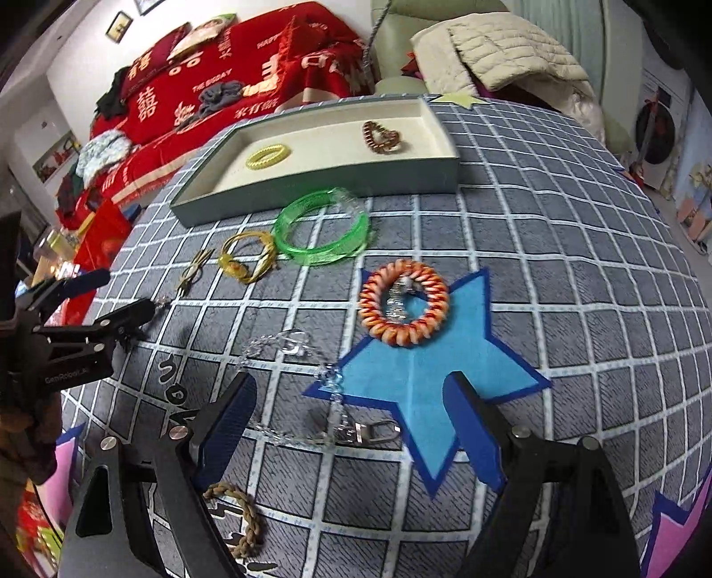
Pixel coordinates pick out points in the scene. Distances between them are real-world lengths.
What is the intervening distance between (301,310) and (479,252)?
0.129m

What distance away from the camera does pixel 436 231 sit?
0.192 metres

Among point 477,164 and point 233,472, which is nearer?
point 233,472

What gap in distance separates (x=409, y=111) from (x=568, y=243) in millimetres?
287

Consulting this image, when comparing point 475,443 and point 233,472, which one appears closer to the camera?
point 475,443

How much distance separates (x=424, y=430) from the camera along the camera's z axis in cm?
12.3

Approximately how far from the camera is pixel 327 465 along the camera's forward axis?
4.79 inches

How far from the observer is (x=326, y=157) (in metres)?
0.280

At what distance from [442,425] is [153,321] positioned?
0.240m

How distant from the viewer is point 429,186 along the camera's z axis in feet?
0.691

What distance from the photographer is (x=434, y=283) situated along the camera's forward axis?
157 mm

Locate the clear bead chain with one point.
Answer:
(303, 391)

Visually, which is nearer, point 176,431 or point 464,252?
point 176,431

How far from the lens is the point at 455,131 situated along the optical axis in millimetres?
284

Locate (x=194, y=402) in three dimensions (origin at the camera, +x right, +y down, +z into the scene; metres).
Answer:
(-0.102, 0.066, 0.152)

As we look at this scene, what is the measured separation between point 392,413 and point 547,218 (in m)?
0.204

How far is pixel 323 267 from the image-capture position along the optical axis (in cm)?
19.3

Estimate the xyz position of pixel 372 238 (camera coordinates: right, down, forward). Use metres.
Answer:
(0.018, -0.048, 0.198)
